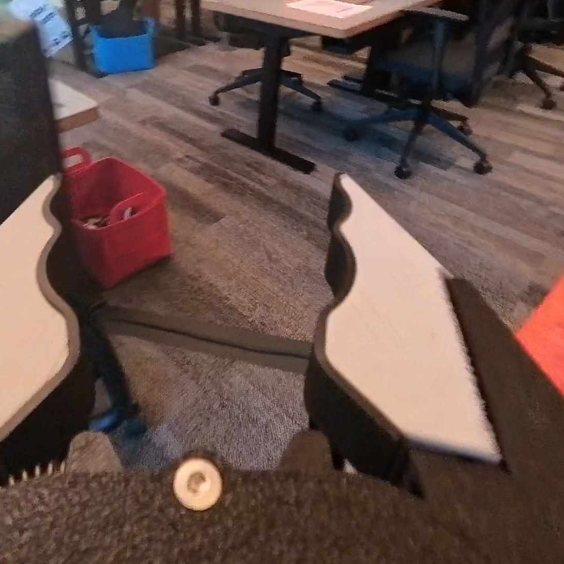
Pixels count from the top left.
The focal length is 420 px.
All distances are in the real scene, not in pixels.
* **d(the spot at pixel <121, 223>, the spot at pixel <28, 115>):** 1.02 m
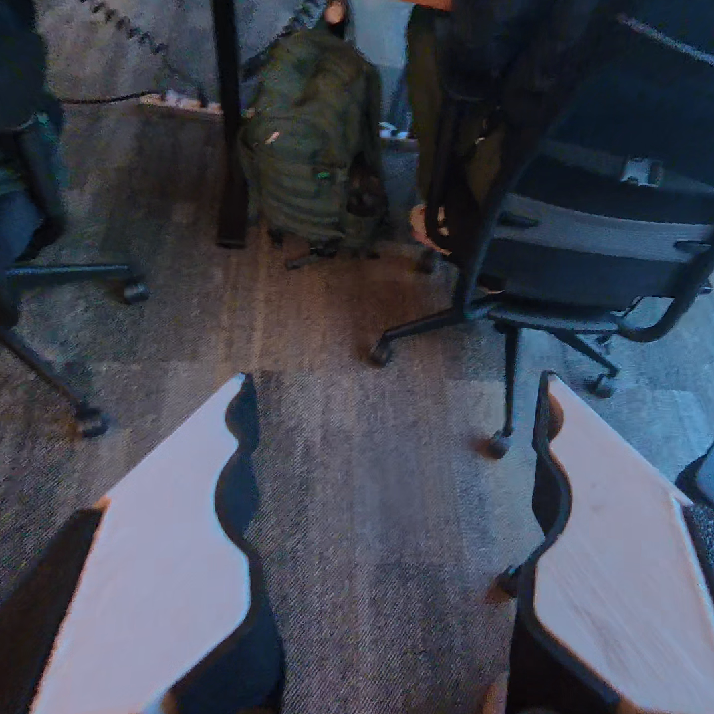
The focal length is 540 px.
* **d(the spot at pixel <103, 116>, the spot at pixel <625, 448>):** 2.13 m
